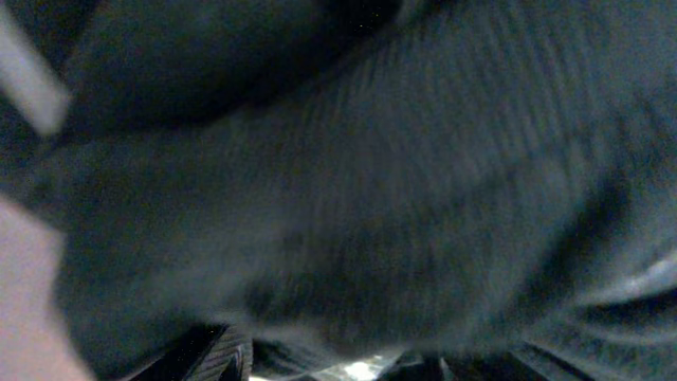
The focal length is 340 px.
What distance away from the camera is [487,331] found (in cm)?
8.0

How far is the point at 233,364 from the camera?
0.08 metres

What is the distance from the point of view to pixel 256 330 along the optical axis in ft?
0.31

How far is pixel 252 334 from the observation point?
0.306 ft

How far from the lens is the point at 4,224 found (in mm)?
128
